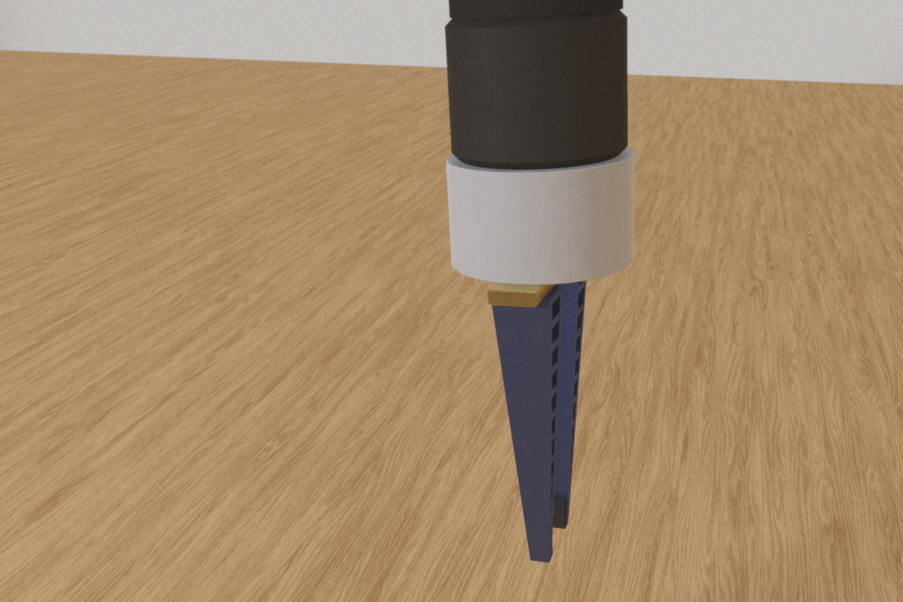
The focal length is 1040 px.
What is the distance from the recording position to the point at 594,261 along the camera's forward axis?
37.8cm

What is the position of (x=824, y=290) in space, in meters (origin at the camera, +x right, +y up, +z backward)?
(0.576, 0.017, -1.606)

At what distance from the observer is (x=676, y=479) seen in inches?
40.95

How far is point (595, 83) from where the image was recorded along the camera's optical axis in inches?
14.28

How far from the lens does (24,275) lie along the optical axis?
165.1 centimetres

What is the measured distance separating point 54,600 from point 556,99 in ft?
2.23

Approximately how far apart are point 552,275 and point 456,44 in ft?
0.29

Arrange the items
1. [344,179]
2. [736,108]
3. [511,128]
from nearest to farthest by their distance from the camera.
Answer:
[511,128] < [344,179] < [736,108]

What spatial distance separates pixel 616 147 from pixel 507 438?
0.77 m

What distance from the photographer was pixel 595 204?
1.221 ft

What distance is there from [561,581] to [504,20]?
0.62 metres

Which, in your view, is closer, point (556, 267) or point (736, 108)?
point (556, 267)

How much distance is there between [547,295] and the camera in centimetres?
38.4

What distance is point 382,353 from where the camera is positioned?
1350 mm

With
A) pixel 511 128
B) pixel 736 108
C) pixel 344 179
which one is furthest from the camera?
pixel 736 108

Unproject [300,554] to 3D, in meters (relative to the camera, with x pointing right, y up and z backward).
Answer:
(-0.132, -0.222, -0.910)

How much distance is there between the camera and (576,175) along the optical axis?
36.6 cm

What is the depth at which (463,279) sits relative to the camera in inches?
64.74

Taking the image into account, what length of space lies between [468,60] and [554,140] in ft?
0.14

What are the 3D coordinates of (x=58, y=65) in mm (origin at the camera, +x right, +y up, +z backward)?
(-1630, 978, -4308)

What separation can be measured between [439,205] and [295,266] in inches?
18.67
